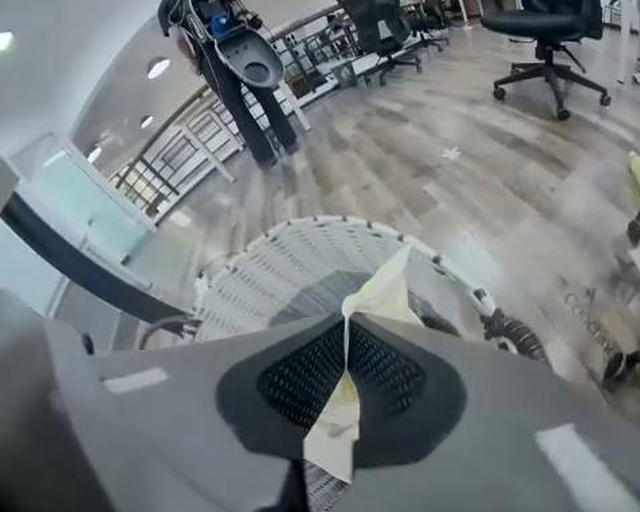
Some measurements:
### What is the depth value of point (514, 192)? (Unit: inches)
~17.5 in

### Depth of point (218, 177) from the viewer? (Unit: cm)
~229.4 cm

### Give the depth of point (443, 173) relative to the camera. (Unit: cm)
~63.2 cm

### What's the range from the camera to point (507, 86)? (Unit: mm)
~604 mm

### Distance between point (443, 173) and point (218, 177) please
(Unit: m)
~2.492 m

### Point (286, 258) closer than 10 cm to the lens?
no

